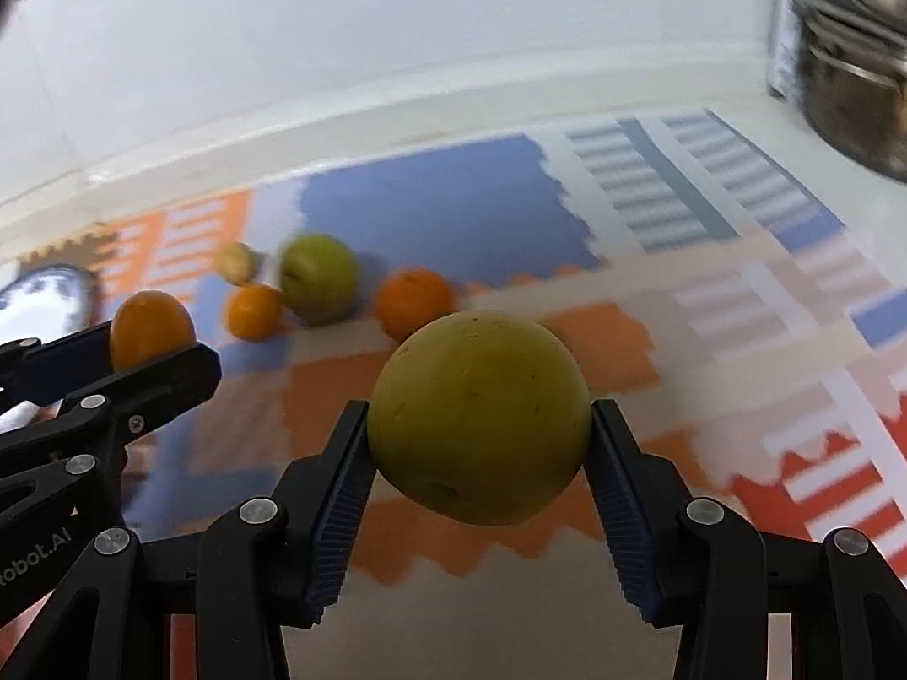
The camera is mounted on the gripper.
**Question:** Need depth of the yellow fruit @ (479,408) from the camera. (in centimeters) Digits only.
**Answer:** 9.6

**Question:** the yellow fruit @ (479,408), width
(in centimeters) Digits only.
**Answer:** 4.7

